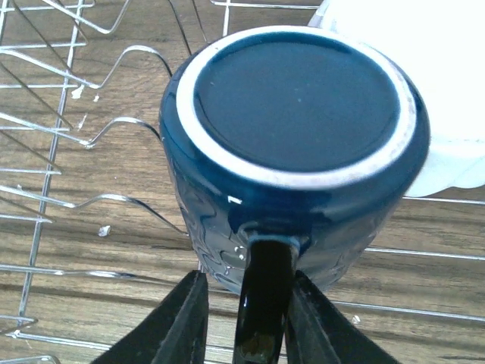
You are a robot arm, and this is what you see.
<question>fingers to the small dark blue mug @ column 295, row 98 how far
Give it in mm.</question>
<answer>61 millimeters</answer>
